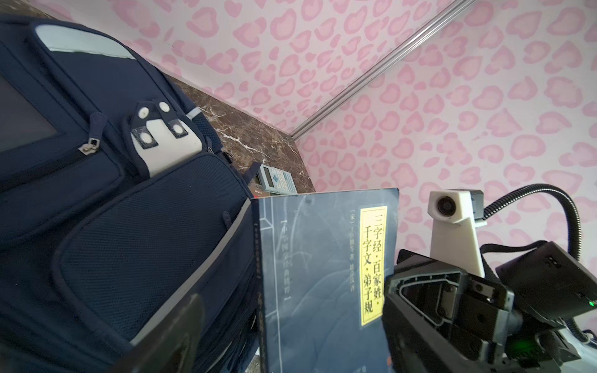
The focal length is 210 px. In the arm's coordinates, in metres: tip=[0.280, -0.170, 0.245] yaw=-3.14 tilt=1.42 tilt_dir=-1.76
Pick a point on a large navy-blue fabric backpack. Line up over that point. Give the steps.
Large navy-blue fabric backpack: pixel (136, 245)
Spot straight below the gripper: (131, 361)
Gap right in the image ≈ -0.041 m (as if seen from straight overhead; perspective puts the point's pixel right of the landing spot)
Gap up in the image ≈ 0.078 m
Image right, in the arm's axes = (cos(yaw), sin(yaw)) = (cos(-3.14), sin(-3.14)) = (-1.000, -0.002)
Image up, in the arm's axes = (-sin(yaw), cos(yaw)) = (0.002, -1.000)
Move = gap right × image right + gap up × image up = -0.041 × (-1.000, -0.002) + 0.078 × (0.002, -1.000) = (0.041, -0.078) m
Target = tip + move = (0.280, -0.170) + (0.041, -0.078) = (0.321, -0.248) m
Distance to move = √(0.041² + (-0.078)²) = 0.088 m
Lined up before moving (within 0.02 m)? 0.088 ≥ 0.02, so no
